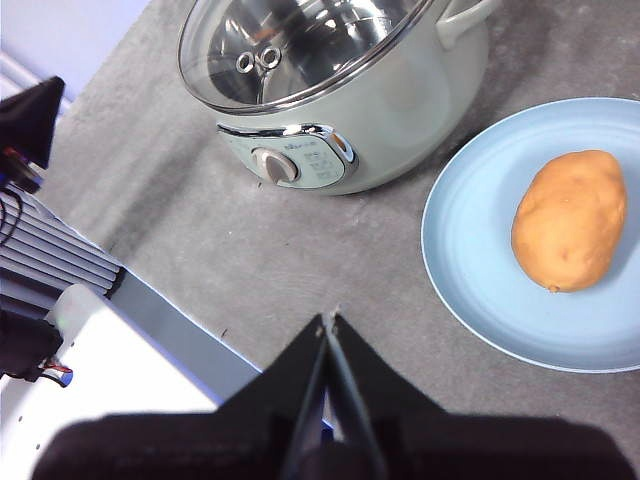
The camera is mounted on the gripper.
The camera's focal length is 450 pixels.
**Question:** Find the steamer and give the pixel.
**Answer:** (400, 111)

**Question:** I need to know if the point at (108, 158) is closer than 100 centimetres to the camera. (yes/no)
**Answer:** Yes

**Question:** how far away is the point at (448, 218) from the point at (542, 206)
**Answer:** Approximately 8.6 centimetres

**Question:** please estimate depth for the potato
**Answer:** Approximately 26.8 centimetres

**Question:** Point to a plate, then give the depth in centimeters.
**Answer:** (470, 251), 34.2 centimetres

